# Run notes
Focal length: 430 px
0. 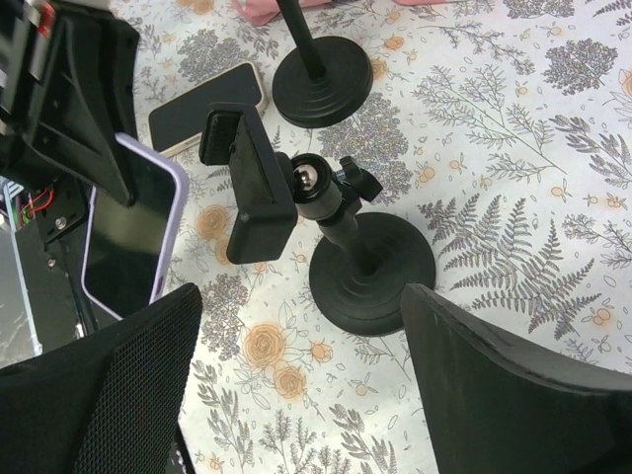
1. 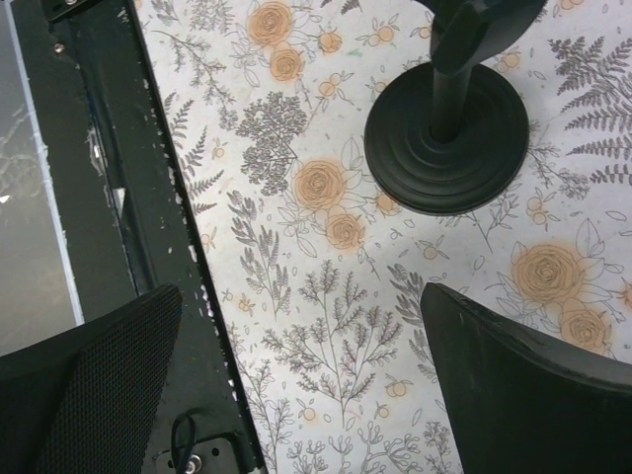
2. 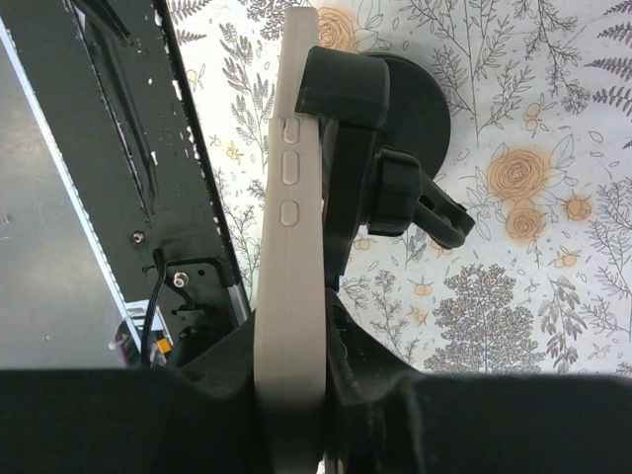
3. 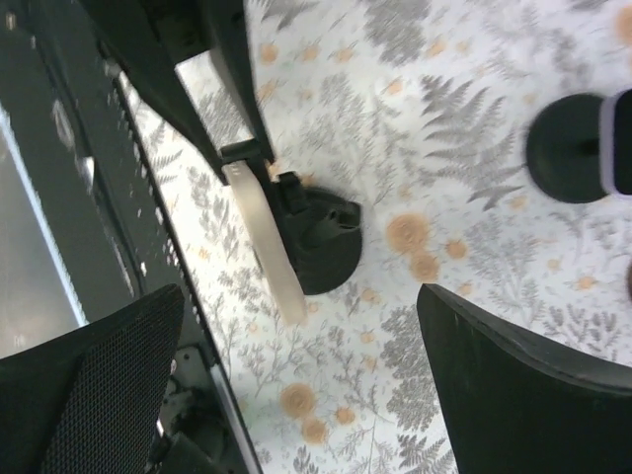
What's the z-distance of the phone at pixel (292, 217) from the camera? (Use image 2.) roughly 8.7 centimeters
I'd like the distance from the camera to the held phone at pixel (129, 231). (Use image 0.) roughly 31.7 centimeters
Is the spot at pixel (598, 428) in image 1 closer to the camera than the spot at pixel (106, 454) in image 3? yes
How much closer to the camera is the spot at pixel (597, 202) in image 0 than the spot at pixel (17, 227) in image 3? 9.2 centimeters
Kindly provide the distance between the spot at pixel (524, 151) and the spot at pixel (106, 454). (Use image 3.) roughly 47.0 centimeters
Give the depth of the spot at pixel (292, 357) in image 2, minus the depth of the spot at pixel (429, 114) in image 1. -23.2 centimeters
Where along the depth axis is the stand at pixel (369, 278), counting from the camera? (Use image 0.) roughly 36.7 centimeters
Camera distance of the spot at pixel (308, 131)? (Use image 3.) roughly 44.8 centimeters
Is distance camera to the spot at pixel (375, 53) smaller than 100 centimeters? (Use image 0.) yes
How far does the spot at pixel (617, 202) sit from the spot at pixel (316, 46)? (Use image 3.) roughly 35.8 centimeters
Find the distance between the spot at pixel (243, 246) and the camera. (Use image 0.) roughly 18.0 centimeters
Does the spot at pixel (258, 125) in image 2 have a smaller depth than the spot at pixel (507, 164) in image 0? yes
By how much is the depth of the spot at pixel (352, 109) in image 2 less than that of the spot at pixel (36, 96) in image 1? 30.1 centimeters
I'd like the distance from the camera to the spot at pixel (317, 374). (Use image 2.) roughly 7.1 centimeters
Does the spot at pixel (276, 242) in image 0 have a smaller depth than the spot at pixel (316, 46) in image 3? yes
